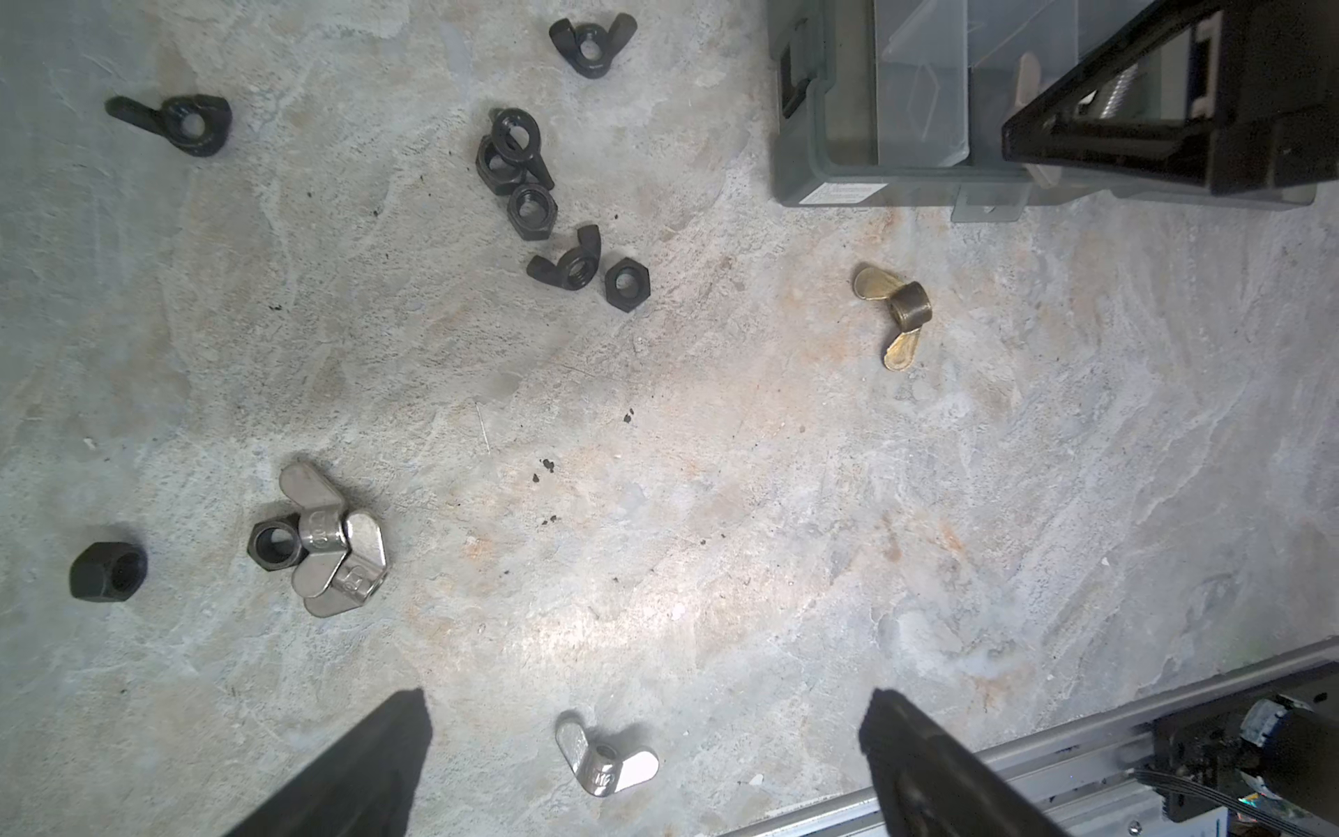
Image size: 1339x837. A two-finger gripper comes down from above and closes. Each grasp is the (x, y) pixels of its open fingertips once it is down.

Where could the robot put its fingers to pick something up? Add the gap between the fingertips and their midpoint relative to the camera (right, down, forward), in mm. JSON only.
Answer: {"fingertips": [[62, 107], [299, 143]], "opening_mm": 78, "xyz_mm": [-184, -118, 186]}

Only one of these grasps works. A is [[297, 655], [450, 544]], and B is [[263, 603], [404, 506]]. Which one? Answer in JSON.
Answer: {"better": "B", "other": "slips"}

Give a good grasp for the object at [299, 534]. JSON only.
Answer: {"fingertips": [[251, 583], [394, 496]]}

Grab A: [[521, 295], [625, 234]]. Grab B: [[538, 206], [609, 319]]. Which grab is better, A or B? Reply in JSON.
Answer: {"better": "B", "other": "slips"}

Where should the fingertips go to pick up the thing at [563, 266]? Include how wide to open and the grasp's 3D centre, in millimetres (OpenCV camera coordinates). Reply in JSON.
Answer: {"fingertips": [[547, 223], [598, 308]], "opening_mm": 43, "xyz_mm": [-37, -79, 225]}

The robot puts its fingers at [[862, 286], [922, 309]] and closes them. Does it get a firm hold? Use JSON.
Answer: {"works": false, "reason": "slips"}

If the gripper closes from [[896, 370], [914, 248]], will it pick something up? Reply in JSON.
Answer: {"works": true}

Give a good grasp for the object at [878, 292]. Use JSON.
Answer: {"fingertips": [[870, 327], [914, 269]]}

